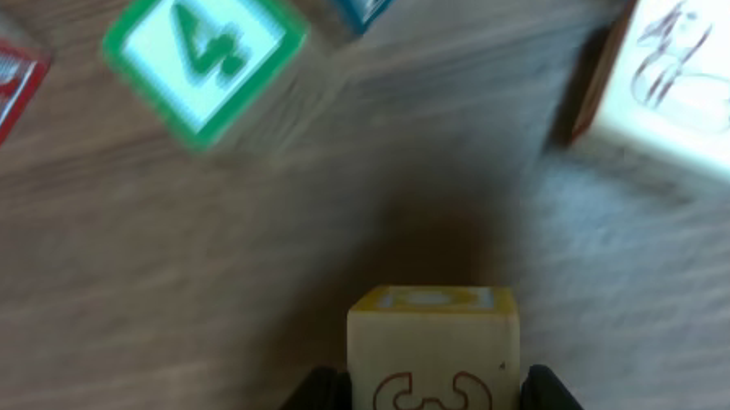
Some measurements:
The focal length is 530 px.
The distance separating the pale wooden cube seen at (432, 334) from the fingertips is 18 mm.
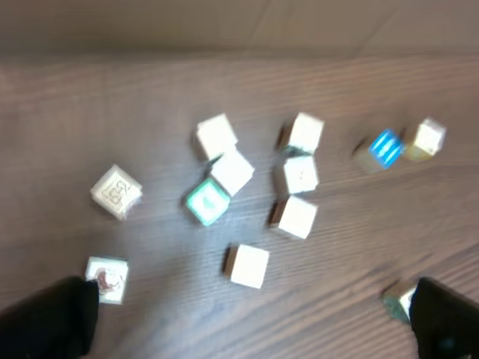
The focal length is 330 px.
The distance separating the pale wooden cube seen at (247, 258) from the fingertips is 201 mm.
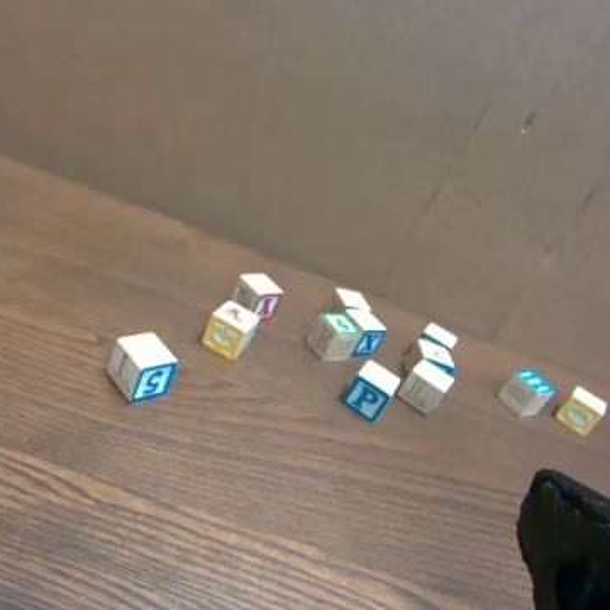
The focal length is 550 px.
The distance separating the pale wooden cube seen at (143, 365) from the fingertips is 252 mm.
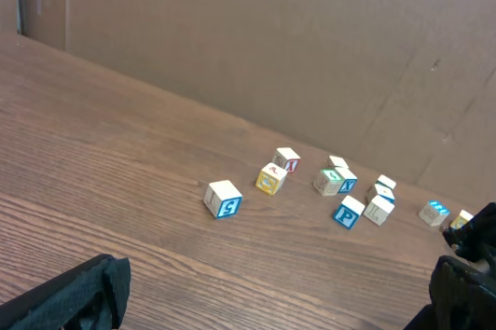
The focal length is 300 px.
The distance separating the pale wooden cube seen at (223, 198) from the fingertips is 252 mm.
